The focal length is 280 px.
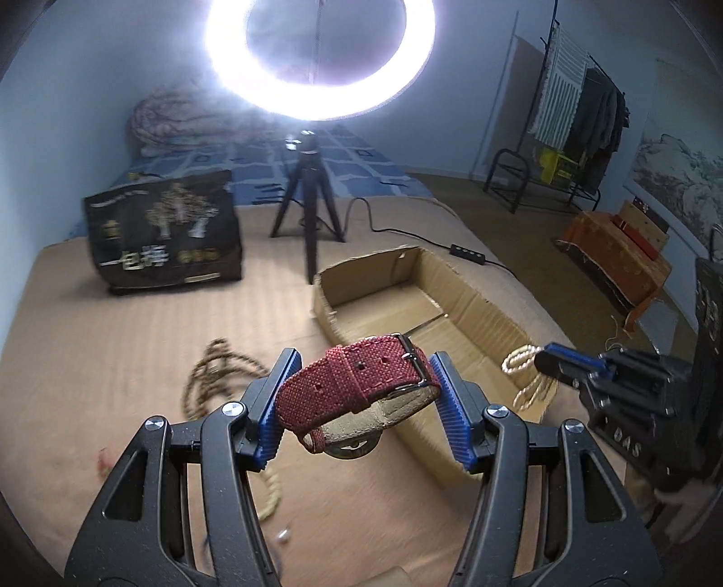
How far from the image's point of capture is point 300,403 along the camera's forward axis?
0.257 ft

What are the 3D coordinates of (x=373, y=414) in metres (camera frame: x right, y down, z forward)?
(0.004, 0.045, 0.090)

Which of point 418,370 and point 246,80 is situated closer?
point 418,370

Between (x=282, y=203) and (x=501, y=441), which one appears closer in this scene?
(x=501, y=441)

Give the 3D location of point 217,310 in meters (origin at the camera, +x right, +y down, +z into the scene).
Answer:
(-0.183, 0.033, 0.318)

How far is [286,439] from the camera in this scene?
0.222 metres

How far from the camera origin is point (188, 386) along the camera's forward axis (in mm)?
235

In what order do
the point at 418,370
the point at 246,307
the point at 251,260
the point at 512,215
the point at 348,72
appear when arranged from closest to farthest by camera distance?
the point at 418,370
the point at 348,72
the point at 246,307
the point at 251,260
the point at 512,215

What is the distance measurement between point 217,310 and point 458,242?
17.76 inches

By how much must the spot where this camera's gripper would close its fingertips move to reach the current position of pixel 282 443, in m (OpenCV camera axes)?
(-0.072, 0.110, 0.088)

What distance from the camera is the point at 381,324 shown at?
1.105ft

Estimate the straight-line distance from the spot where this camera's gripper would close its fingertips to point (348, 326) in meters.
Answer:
0.199

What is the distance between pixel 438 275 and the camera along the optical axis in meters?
0.367

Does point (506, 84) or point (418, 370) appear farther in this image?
point (506, 84)

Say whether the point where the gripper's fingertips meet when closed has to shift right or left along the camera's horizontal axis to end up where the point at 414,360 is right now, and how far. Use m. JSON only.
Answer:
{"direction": "right", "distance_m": 0.017}

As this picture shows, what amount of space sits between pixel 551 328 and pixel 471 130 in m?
1.865

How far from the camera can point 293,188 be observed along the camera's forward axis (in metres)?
0.382

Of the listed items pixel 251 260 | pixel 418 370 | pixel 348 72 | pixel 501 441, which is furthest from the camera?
pixel 251 260

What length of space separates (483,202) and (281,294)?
1.706 meters

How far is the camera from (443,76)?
1.367 m

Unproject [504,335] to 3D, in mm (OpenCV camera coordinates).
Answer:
(172, 60, 301)

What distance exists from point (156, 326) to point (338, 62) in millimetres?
388

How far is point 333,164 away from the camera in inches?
32.15

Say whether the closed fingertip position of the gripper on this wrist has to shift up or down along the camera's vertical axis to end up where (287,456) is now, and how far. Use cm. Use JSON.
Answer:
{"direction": "down", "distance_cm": 12.0}

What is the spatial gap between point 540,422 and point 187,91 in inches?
48.31

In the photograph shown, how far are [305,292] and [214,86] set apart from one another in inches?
35.94

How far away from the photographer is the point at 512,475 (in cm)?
4.9
